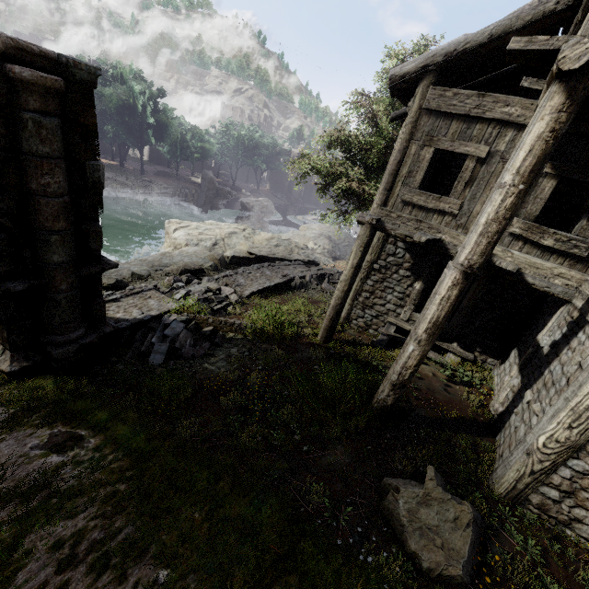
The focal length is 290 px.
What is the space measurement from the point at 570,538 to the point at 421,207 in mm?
6454

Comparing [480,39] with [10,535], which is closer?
[10,535]

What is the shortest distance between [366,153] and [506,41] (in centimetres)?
1234

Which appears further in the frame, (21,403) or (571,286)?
(571,286)

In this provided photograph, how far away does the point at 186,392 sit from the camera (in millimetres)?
6223

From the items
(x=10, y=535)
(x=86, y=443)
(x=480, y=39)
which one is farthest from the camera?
(x=480, y=39)

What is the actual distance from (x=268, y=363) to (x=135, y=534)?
4.63m

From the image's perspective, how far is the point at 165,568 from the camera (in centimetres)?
322

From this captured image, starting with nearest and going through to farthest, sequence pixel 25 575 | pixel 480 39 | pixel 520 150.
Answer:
1. pixel 25 575
2. pixel 520 150
3. pixel 480 39

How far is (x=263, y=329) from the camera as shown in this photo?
9.59 m

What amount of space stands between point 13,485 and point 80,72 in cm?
639

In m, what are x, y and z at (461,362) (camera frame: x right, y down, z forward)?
(5.17, 2.09, 9.12)

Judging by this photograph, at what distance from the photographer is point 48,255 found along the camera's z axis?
5.51 metres

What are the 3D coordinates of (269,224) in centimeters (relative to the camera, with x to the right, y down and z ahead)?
(-411, -1143, 4781)

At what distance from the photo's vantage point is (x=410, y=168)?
23.2ft

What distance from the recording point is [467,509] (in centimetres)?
419

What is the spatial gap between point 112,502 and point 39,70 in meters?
6.43

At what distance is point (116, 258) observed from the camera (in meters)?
20.7

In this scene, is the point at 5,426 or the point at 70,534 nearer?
the point at 70,534

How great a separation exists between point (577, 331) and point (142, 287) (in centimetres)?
1170

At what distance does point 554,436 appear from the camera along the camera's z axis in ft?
14.1

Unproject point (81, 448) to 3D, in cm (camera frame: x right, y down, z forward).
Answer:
(-322, 233, 445)

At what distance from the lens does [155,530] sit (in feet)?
11.7
